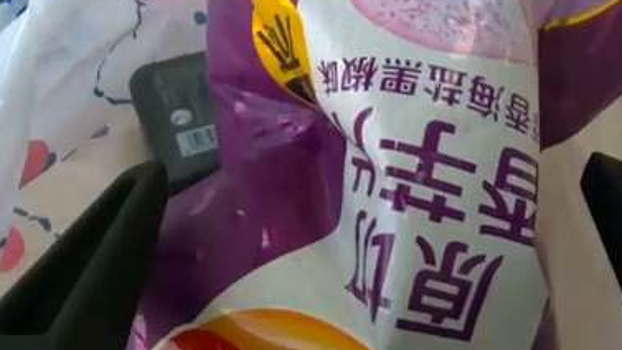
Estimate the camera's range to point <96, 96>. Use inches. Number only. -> 7
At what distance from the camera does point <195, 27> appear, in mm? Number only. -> 205
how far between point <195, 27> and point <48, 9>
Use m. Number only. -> 0.05
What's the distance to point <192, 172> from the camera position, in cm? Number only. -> 16
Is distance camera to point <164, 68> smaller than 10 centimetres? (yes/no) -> No
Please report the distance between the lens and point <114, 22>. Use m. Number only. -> 0.19
